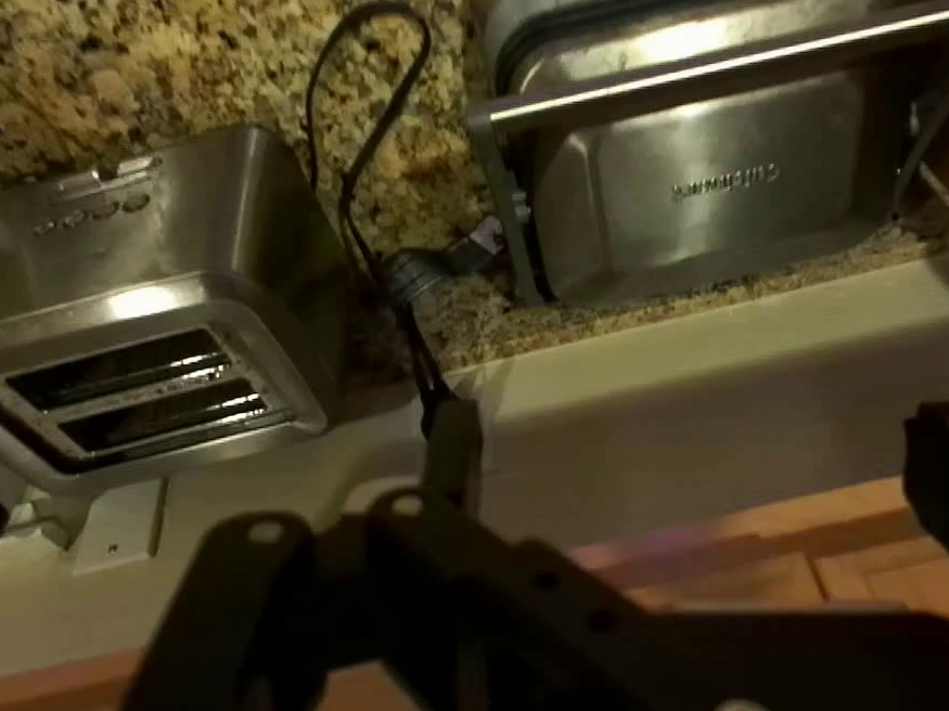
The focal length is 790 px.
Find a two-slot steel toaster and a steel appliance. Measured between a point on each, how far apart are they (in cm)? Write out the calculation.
Two-slot steel toaster: pixel (120, 246), depth ≈ 55.1 cm
Steel appliance: pixel (696, 225), depth ≈ 59.5 cm
Difference in the image plane ≈ 40.7 cm
Depth difference = 59.5 − 55.1 = 4.4 cm
Distance = √(difference in the image plane² + depth difference²) = √(40.7² + 4.4²) = 40.9 cm
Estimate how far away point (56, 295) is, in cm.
52.9
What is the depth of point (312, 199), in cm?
66.9
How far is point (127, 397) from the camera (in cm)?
58.1
